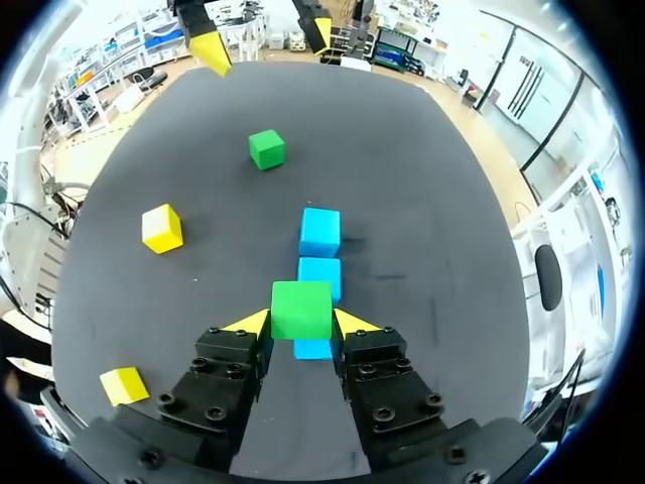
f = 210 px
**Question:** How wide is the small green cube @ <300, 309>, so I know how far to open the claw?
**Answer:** 2.9 centimetres

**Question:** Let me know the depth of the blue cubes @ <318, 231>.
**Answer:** 16.3 centimetres

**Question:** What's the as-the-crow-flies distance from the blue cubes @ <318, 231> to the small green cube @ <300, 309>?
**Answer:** 7.8 centimetres

